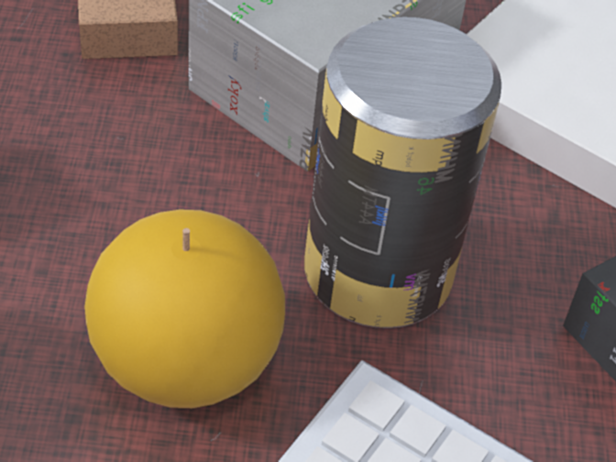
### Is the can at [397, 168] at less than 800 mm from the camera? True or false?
true

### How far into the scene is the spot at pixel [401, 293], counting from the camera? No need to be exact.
about 527 mm

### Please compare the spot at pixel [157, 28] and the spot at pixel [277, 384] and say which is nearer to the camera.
the spot at pixel [277, 384]

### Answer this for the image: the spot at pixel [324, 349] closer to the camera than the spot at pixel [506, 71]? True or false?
true

